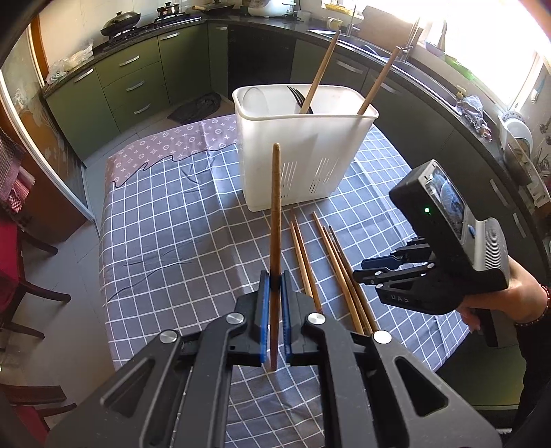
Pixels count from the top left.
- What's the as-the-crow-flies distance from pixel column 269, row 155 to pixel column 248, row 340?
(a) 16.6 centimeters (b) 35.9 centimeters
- a
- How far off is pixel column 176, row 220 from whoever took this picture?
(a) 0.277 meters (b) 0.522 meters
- a
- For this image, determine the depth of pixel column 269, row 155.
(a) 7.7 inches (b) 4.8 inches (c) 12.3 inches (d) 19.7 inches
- a
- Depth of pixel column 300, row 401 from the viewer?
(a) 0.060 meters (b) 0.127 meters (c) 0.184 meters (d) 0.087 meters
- c
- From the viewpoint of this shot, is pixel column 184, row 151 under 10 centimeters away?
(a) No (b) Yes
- a
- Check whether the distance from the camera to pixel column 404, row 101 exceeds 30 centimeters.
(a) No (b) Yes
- b
